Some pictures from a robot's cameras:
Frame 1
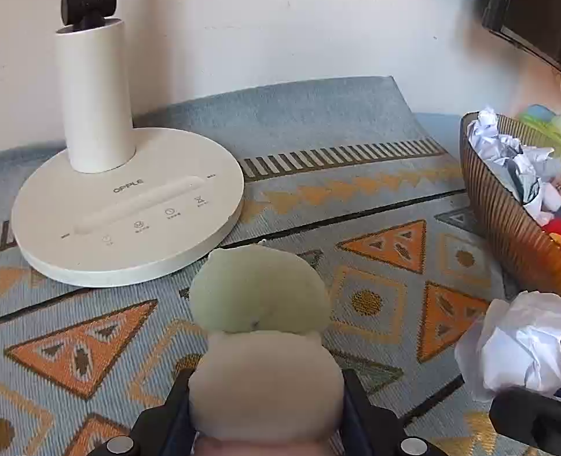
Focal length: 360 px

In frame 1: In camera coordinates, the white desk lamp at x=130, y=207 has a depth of 20 cm.
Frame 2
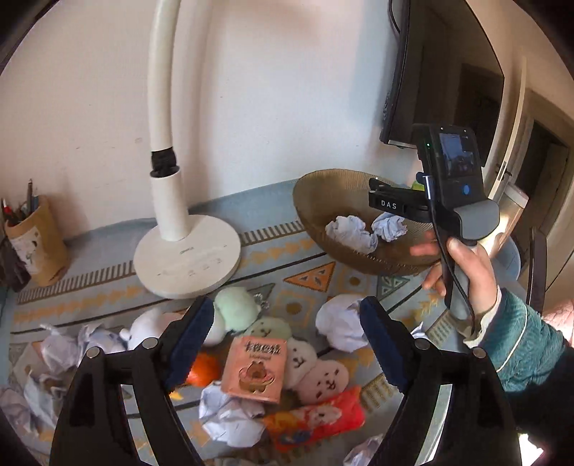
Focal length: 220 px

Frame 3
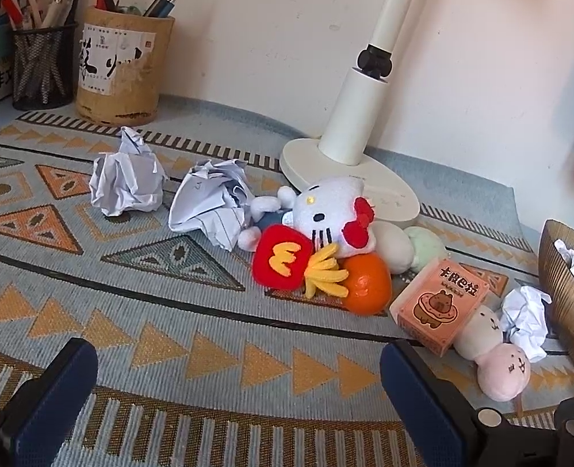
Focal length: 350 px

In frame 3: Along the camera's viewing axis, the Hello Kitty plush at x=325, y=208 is 21 cm out.
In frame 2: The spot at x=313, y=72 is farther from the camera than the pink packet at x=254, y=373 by 15 cm.
